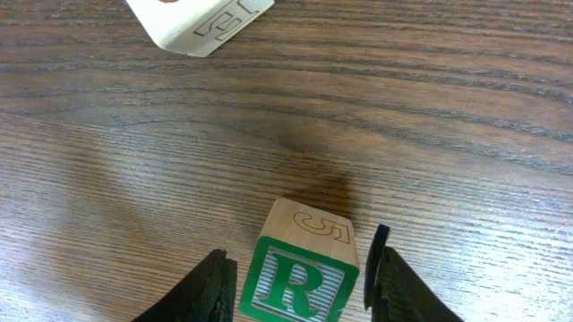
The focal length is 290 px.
(1) What's the range from the camera to the table at pixel column 421, row 134, in centimetres? Digits only.
Solution: 9.9
(2) How much depth separates the surface at column 352, row 119 from the surface at column 52, row 283, in centimetres? Digits only.
Solution: 4.2
(3) How far from the camera would you say the surface at column 124, row 278 is, in centimetres? Digits only.
Solution: 13.5
(4) Kindly provide the distance between the surface at column 124, row 278 and the surface at column 52, row 283. Give it in centimetres. Digits only.
Solution: 4.2
